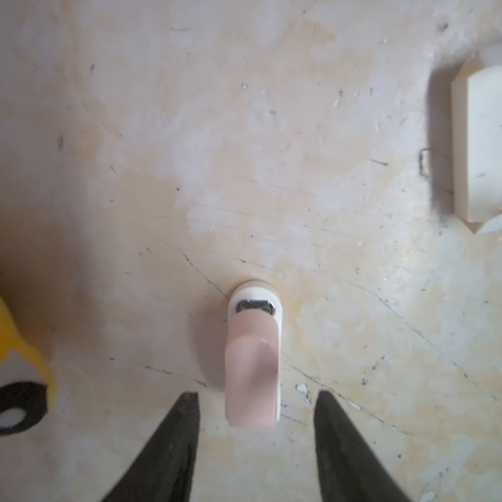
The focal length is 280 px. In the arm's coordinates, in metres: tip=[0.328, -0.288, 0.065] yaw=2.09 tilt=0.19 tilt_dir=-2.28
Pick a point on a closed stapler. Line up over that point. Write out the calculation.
Closed stapler: pixel (253, 361)
Where the gripper would land: (256, 369)
Gap right in the picture ≈ -0.001 m
Gap up in the picture ≈ 0.004 m
Picture right, in the arm's axes = (cos(yaw), sin(yaw)) = (cos(2.09), sin(2.09)) = (-0.496, 0.868)
Picture up, in the arm's axes = (-sin(yaw), cos(yaw)) = (-0.868, -0.496)
Move = gap right × picture right + gap up × picture up = -0.001 × (-0.496, 0.868) + 0.004 × (-0.868, -0.496) = (-0.003, -0.003) m
Target = tip + move = (0.328, -0.288) + (-0.003, -0.003) = (0.325, -0.291) m
Length of the move = √((-0.003)² + (-0.003)²) = 0.004 m
Lined up before the move (within 0.02 m)? 0.004 < 0.02, so yes
